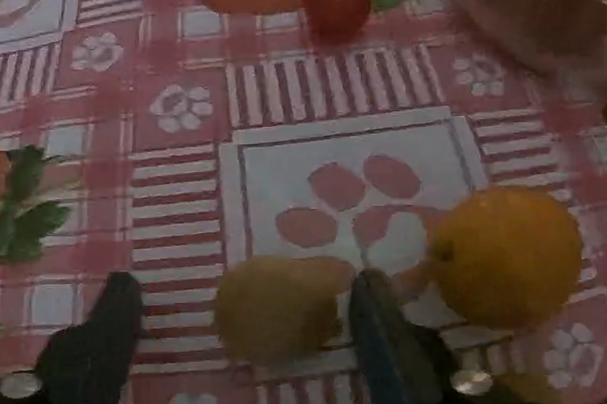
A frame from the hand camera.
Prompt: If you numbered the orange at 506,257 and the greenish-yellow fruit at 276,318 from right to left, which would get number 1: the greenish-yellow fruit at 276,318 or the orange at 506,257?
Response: the orange

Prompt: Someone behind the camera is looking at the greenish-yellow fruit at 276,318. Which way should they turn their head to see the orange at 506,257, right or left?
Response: right

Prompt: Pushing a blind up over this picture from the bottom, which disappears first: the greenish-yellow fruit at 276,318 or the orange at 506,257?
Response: the greenish-yellow fruit

